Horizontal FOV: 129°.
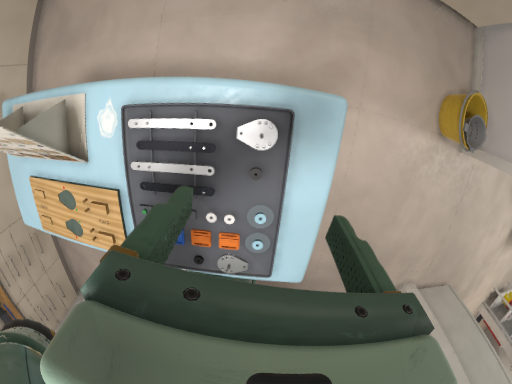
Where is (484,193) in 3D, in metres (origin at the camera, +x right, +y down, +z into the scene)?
(2.106, 0.014, 1.328)

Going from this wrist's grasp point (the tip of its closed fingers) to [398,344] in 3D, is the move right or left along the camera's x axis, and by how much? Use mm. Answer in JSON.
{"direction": "right", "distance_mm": 36}

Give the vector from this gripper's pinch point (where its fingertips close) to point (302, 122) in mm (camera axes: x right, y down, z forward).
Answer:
(96, -166, 316)

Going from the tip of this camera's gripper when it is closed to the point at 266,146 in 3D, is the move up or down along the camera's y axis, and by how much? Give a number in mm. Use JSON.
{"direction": "up", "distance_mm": 112}

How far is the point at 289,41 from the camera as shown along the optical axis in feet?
3.35

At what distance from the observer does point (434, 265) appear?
64.47 inches

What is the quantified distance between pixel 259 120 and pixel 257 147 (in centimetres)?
5.8

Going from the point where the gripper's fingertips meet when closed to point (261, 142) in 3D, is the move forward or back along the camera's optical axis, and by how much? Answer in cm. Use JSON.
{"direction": "forward", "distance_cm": 32.0}

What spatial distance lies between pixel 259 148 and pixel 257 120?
60 mm

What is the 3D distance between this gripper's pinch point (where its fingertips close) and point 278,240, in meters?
0.46

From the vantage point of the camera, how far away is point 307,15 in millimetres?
952

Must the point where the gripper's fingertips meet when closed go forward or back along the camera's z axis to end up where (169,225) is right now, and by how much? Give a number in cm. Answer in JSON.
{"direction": "back", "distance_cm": 4.8}

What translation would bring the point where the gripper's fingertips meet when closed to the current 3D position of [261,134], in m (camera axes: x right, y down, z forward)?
(0.006, -0.131, 0.293)

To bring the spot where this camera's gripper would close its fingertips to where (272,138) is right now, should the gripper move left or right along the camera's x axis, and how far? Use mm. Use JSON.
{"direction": "right", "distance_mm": 30}

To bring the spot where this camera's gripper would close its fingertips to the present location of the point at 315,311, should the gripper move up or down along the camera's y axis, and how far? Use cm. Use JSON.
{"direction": "down", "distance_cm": 1.9}

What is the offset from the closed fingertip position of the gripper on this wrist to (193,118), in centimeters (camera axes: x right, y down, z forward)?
(-14.1, -17.5, 31.1)

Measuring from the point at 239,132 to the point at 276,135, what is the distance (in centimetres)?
7.8

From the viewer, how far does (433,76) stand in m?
1.02

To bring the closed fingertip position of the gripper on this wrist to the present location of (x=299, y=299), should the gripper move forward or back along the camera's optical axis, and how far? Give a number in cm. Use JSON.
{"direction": "back", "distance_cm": 9.2}

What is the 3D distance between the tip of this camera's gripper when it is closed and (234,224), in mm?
423
